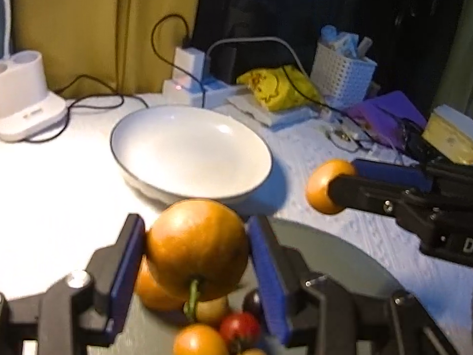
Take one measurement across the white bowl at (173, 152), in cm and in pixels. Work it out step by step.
True size ≈ 17.3 cm
Opposite edges: (113, 153), (271, 156)
Size in pixels = √((271 - 113)² + (156 - 153)²) = 158 px
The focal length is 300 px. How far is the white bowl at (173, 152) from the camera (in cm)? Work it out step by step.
Depth = focal length · true size / size in pixels = 300 · 17.3 / 158 = 32.8 cm
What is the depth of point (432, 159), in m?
0.41
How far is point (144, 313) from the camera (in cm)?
18.5
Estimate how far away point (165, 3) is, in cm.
40.3
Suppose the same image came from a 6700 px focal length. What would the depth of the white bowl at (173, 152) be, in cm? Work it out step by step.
Depth = focal length · true size / size in pixels = 6700 · 17.3 / 158 = 733.6 cm
